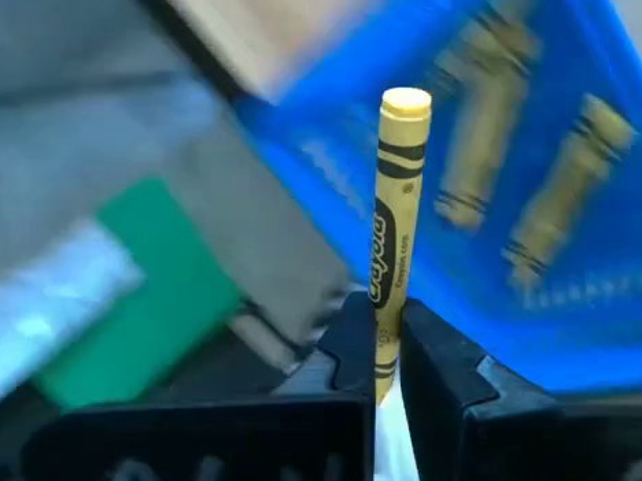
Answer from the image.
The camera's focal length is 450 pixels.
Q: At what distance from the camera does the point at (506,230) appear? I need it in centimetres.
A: About 19.6 centimetres.
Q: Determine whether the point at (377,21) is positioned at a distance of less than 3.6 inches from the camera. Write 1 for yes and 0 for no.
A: 0
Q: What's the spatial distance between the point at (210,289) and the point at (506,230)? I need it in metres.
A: About 1.763 metres.
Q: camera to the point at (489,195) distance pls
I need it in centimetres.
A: About 19.0 centimetres.
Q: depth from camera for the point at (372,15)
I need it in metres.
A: About 0.166 metres.
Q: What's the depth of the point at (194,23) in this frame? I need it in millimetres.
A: About 220 millimetres.
